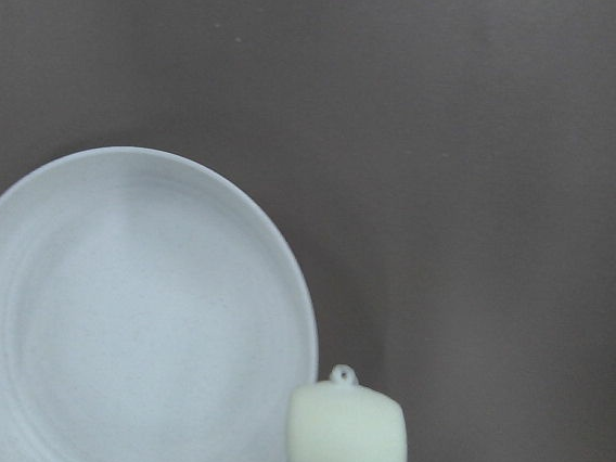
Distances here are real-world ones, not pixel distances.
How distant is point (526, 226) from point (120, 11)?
24.8 cm

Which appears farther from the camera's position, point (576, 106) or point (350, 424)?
point (576, 106)

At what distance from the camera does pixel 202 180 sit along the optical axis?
25.4 cm

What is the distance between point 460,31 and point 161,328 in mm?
220

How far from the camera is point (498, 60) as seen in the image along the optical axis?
0.823 feet

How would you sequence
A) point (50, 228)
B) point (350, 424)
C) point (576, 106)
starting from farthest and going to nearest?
point (50, 228) > point (576, 106) > point (350, 424)

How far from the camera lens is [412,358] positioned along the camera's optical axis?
0.257 meters

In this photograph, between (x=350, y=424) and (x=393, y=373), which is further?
(x=393, y=373)

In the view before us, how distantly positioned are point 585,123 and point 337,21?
0.437 ft

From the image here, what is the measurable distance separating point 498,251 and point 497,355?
0.169 feet

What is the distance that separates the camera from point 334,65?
0.262 m

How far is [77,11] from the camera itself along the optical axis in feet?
0.932

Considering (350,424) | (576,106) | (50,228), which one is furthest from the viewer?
(50,228)

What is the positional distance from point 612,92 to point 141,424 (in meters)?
0.295

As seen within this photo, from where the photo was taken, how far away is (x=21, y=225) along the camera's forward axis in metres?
0.270

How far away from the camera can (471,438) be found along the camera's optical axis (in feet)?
0.832

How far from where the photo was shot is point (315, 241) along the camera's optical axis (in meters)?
0.264

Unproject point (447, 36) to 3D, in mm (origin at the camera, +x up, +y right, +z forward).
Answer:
(99, 71, 254)

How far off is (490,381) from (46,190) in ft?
0.819

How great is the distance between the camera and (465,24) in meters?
0.253

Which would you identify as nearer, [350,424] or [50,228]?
[350,424]

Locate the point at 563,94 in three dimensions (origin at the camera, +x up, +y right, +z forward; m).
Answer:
(0.067, 0.125, 0.247)

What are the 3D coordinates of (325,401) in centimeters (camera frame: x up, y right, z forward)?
(-5.8, 0.6, 17.1)
